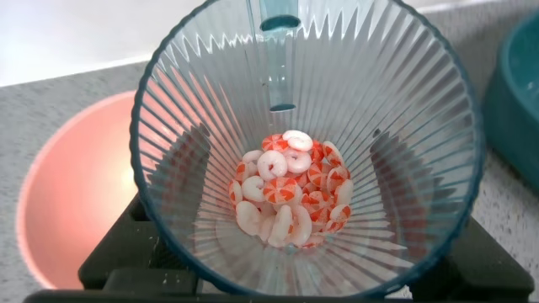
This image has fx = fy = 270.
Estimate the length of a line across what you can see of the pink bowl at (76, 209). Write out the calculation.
Actual size ≈ 13.4 cm
Edge pixels: (30, 271), (134, 92)
Size in the image = √((134 − 30)² + (271 − 92)²) = 207 px
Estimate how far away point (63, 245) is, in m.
0.19
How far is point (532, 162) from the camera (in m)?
0.20
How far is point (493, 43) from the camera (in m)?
0.29
